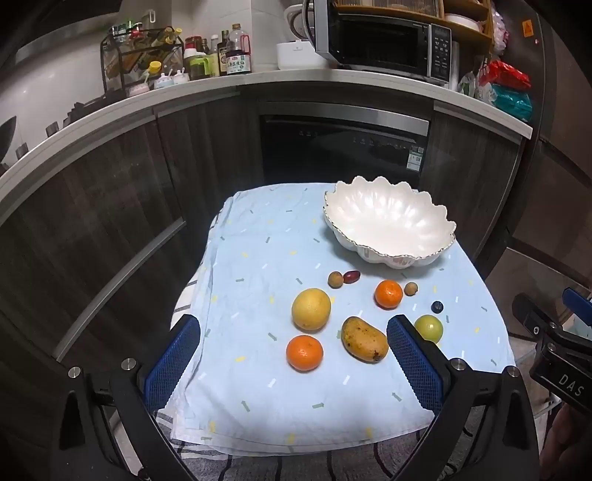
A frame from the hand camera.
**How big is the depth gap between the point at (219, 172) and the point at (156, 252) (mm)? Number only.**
146

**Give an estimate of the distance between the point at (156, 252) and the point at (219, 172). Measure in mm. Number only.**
341

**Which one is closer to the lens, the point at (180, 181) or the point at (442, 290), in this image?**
point at (442, 290)

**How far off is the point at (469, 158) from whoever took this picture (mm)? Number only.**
494

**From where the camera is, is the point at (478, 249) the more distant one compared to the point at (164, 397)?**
yes

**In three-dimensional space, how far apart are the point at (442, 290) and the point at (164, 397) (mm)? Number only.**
428

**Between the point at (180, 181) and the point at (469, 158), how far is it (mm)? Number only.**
872

